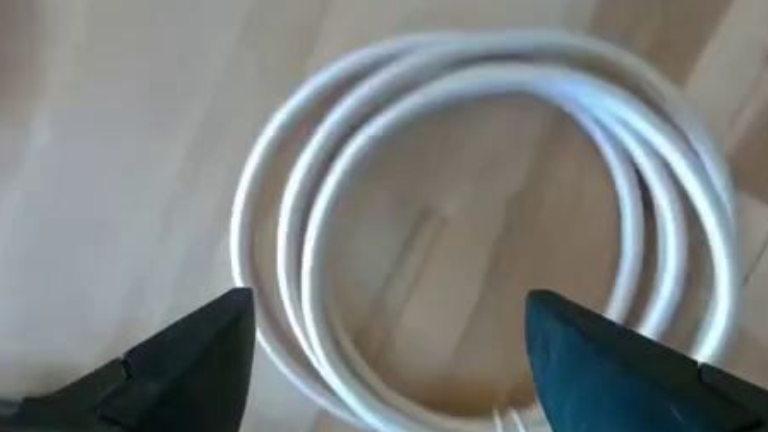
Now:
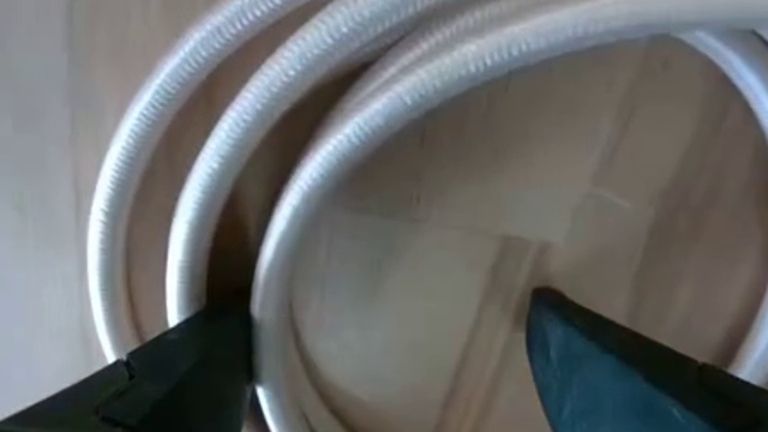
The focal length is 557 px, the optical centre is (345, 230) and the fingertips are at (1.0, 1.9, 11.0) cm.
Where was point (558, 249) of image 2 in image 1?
[450, 220]
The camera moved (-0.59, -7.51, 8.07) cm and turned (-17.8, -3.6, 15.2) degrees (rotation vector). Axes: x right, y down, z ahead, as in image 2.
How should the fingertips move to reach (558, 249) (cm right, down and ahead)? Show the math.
In image 1: (450, 220)
Lens distortion: small
Without the rotation = (450, 220) rotated by (17.8, 3.6, -15.2) degrees = (464, 5)
Shift in y = 5 − 249 = -244 px
Pixels from centre = 5 − 230 = -225 px
Depth = (focal length × move down − pixels from centre × move ahead) ÷ shift = (557 × (-7.51) − (-225) × 8.07) ÷ (-244) = (-4183.07 − (-1815.75)) ÷ (-244) = -2367.32 ÷ (-244) = 9.7 cm
Right of the camera = (x − centre x) × depth ÷ focal length = (558 − 345) × 9.7 ÷ 557 = 3.7 cm
Down from the camera = (y − centre y) × depth ÷ focal length = (249 − 230) × 9.7 ÷ 557 = 0.3 cm
Offset = (right, down, depth) − fingertips = (3.7, 0.3, 9.7) − (1.0, 1.9, 11.0) = (2.7, -1.6, -1.3) cm
Between the fingers? no
